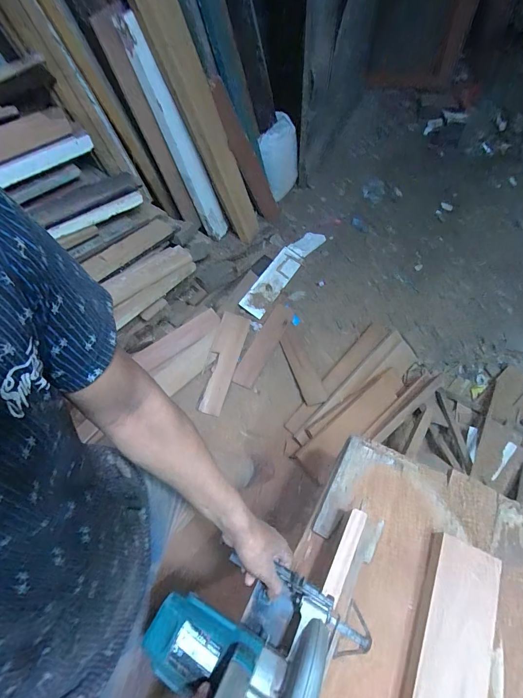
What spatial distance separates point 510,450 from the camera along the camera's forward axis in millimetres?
1213

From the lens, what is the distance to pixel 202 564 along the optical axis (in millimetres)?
1107

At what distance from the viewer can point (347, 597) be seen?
1.730 feet

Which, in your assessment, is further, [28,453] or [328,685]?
[328,685]

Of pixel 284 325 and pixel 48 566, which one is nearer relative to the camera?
pixel 48 566

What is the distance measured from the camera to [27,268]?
0.24 m

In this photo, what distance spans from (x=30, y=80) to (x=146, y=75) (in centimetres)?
40.2

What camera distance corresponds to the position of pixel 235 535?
48.5 cm

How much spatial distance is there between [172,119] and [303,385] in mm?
1200

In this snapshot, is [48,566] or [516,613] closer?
[48,566]

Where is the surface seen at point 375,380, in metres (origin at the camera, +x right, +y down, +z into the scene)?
(0.463, 0.128, 1.391)

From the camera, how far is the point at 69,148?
1244 mm

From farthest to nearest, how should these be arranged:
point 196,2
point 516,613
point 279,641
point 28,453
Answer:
1. point 196,2
2. point 516,613
3. point 279,641
4. point 28,453

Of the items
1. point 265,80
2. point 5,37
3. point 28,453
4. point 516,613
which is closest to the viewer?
point 28,453

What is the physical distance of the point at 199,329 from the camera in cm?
158.0

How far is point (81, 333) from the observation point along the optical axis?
30.8 centimetres

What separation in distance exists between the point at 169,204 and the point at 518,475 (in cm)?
177.9

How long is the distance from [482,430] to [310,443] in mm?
648

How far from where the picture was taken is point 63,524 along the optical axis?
0.29 metres

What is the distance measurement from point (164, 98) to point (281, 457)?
4.761 feet

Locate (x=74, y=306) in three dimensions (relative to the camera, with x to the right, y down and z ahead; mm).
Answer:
(-162, -36, 295)

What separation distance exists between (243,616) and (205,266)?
139.2cm

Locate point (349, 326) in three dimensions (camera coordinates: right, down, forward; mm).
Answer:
(416, -107, 1616)
